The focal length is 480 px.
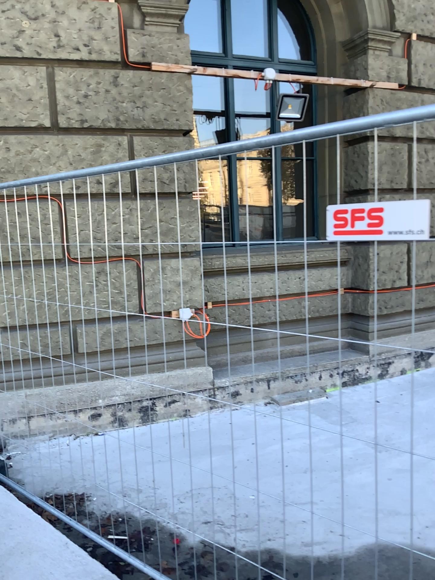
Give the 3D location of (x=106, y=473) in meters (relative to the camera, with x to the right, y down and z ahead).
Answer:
(-0.76, 1.31, 3.30)

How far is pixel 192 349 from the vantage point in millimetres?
4258

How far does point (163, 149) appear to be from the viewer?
3957mm

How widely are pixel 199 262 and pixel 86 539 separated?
160 cm

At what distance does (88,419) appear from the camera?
3.93 m

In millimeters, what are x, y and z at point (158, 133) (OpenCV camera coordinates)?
(-477, -1234, 3941)

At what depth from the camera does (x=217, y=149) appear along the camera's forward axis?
5.22 ft

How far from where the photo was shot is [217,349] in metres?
4.59

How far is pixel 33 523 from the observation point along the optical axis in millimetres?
2434

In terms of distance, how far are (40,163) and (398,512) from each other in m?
3.44

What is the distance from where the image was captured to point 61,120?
3736 mm

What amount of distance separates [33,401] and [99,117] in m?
2.31

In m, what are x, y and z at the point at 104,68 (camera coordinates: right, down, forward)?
(-0.88, -1.70, 3.77)

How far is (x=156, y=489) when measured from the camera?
3119 millimetres

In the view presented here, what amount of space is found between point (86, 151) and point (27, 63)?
2.49 feet

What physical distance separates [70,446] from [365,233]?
2994 mm

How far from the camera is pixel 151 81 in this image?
386 centimetres
